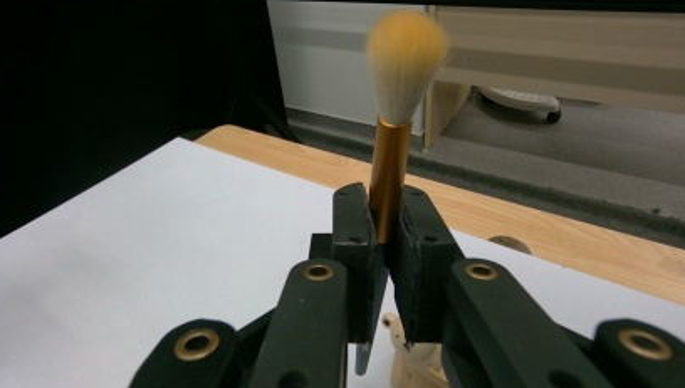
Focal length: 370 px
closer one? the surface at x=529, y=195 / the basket Basket not found.
